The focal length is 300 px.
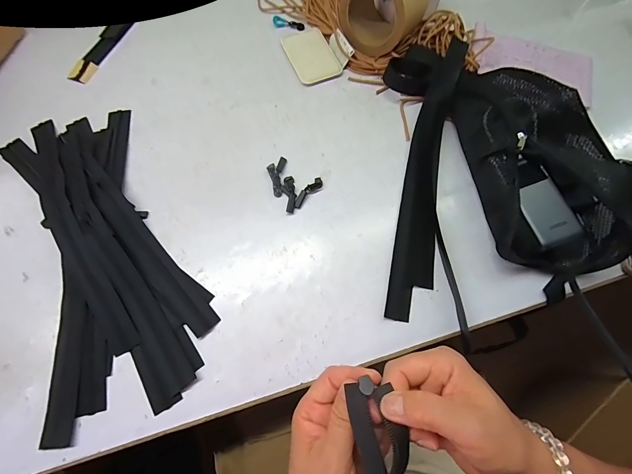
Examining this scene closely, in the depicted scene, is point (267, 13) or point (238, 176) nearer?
point (238, 176)

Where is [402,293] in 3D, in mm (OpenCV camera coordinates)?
(103, 67, 360)

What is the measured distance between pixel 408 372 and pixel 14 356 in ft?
1.333

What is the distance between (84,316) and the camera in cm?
33.4

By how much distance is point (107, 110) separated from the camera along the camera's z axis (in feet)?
1.435

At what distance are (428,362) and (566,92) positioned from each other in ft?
1.263

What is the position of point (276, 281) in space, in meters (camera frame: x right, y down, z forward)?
(-0.047, 0.053, 0.362)

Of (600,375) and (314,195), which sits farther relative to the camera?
(600,375)

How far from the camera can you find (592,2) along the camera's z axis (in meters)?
0.555

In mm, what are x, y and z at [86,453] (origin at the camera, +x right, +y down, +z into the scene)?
(-226, 214, 299)

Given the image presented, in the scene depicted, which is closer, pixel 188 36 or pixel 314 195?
pixel 314 195

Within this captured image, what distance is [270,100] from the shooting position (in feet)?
1.491

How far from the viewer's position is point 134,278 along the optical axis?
34.8cm

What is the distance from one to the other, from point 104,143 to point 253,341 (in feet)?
1.079

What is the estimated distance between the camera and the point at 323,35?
486mm

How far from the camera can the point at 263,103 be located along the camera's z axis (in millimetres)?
452

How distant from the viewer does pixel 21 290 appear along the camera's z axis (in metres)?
0.348

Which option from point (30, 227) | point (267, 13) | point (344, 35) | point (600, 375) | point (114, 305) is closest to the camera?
point (114, 305)

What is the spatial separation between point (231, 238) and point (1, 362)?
0.890ft

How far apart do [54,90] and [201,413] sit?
0.496m

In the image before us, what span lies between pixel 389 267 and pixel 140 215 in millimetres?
314

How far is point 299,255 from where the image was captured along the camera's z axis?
1.225 ft

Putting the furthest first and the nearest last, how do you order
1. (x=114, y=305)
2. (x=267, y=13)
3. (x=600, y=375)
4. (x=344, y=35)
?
(x=600, y=375) → (x=267, y=13) → (x=344, y=35) → (x=114, y=305)
